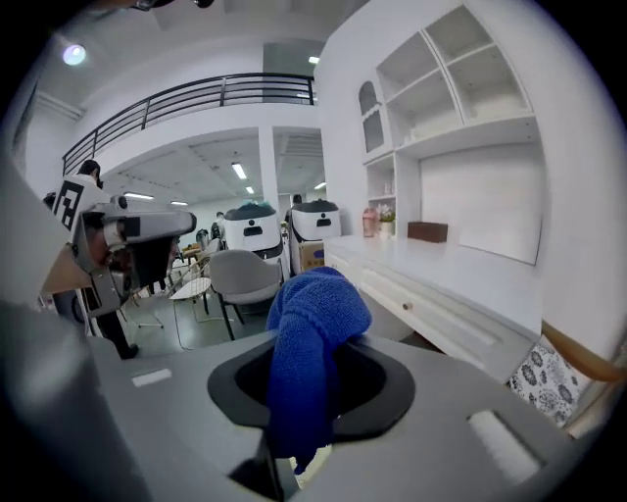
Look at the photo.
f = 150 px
Q1. In this image, is the point at (384, 229) over 62 centimetres away from the camera?
A1. yes

Q2. Depth to the point at (299, 212), please. No need to be exact. Don't use digits.
A2. one hundred fifty-four centimetres

Q3. Length of the straight line joining the point at (384, 229) and the point at (299, 212)? No need to be exact. Don't use digits.
A3. ninety-three centimetres

Q4. I need to know if the point at (374, 249) is closer than 33 centimetres to the camera.
A4. no

Q5. Is the point at (438, 201) at a shallower depth than the point at (237, 142)?
A5. yes

Q6. For the point at (299, 300) and the point at (327, 171), whose distance to the camera is larger?
A6. the point at (327, 171)

Q7. How far would I have to move to get from the point at (237, 142) to the point at (374, 249) in a straight line? No need to be exact. Don't use digits.
A7. three hundred twenty-three centimetres

